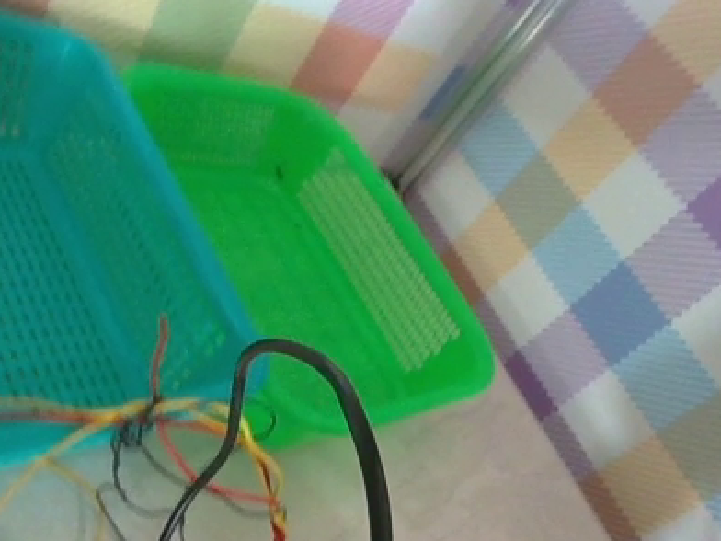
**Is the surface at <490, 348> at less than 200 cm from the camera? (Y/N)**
Y

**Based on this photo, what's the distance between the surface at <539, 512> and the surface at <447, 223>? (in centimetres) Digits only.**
42.7

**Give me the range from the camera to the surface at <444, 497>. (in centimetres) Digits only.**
63.5

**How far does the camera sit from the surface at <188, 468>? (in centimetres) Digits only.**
50.5

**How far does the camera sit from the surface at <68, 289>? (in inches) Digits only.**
21.8

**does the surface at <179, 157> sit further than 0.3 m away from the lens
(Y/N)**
Y

